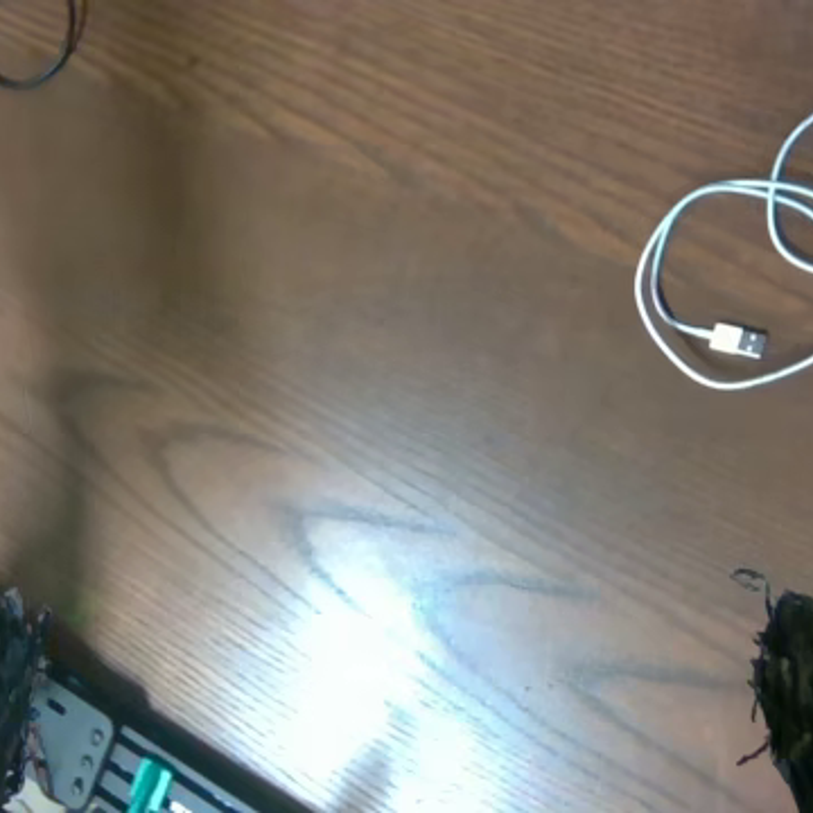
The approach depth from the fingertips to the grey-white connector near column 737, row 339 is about 30 centimeters.
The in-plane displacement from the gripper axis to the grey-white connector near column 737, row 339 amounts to 19 centimeters right and 6 centimeters down.
